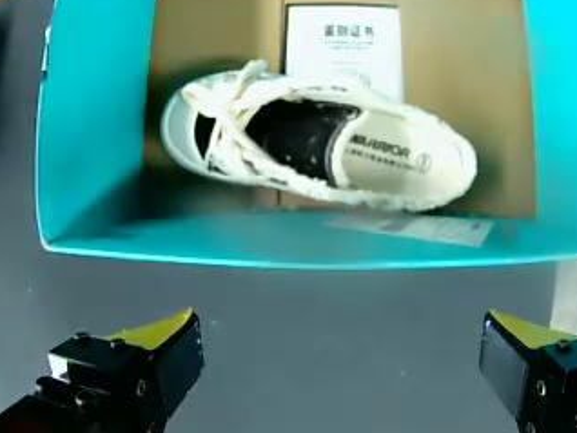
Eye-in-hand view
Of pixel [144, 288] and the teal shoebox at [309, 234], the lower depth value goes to the teal shoebox at [309, 234].
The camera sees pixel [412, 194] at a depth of 296 mm.
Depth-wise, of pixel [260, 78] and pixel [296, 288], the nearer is pixel [260, 78].
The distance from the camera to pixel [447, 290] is 340 mm.
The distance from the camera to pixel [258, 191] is 349 mm.
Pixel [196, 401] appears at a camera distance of 388 mm.
